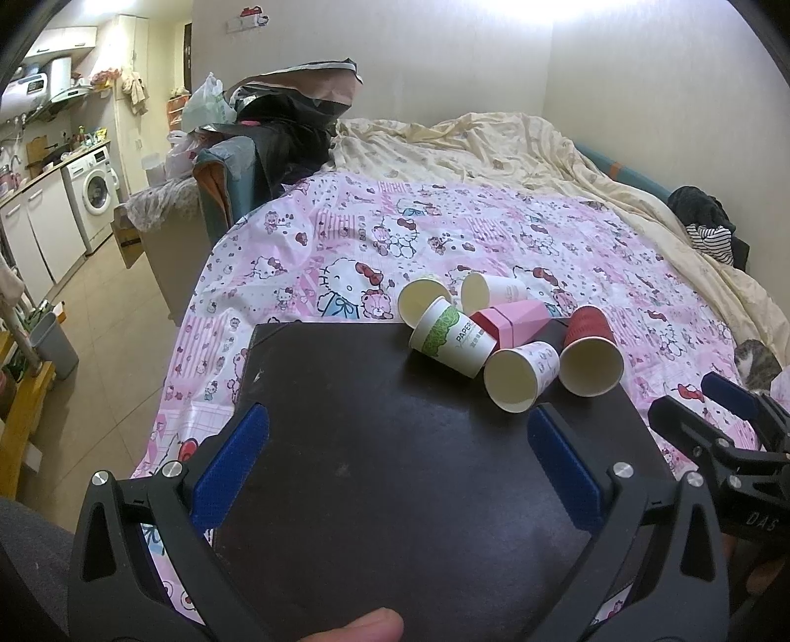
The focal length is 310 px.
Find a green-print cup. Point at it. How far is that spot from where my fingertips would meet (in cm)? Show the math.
Where the fingertips would meet: pixel (396, 396), depth ≈ 13.1 cm
Green-print cup: pixel (445, 335), depth ≈ 32.2 cm
Forward = object depth - fingertip depth = 32.2 - 13.1 = 19.1 cm
Right of the fingertips ≈ 5.2 cm
Down from the fingertips ≈ -1.5 cm
Distance = sqrt(forward^2 + right^2 + down^2) = sqrt(19.1^2 + 5.2^2 + (-1.5)^2) = 19.9 cm
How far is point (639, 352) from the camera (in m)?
0.38
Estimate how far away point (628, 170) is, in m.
0.92
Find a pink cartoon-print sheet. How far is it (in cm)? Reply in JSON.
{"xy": [333, 250], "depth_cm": 52.7}
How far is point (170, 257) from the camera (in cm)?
69.5
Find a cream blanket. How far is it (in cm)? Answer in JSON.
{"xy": [514, 150], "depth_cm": 127.9}
